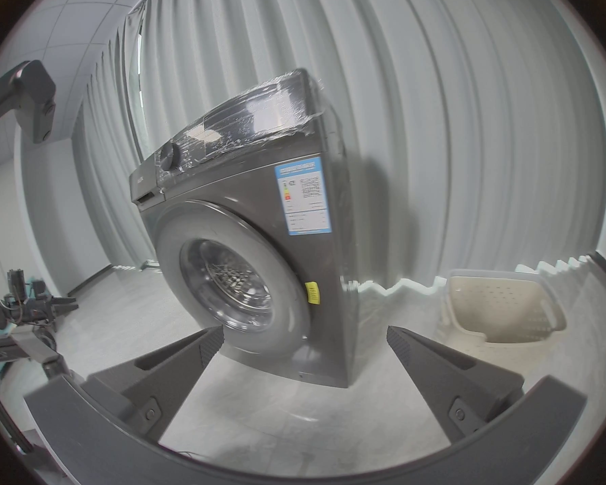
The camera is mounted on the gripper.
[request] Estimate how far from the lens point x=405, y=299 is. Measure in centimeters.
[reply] 82.9 cm
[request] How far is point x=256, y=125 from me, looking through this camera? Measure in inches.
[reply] 8.4 in
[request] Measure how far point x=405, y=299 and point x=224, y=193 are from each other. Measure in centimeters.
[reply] 95.0 cm
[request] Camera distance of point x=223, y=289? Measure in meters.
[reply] 0.558 m
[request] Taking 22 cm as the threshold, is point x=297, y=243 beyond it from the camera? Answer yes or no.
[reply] yes
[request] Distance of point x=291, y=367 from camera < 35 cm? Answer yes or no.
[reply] no
